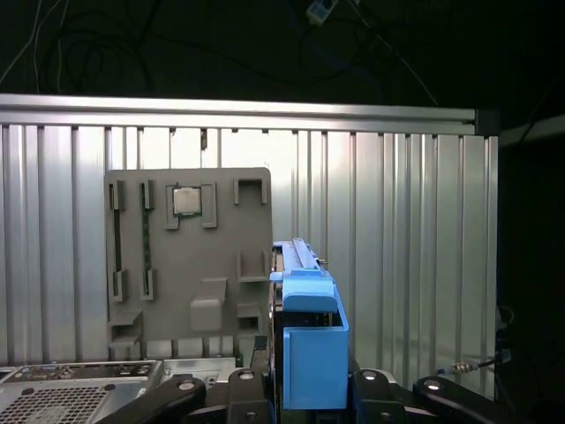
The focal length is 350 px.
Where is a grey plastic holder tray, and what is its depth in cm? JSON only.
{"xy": [189, 231], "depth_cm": 44.5}
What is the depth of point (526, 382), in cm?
142.8
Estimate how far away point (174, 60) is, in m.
1.245
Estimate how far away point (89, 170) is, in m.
0.437
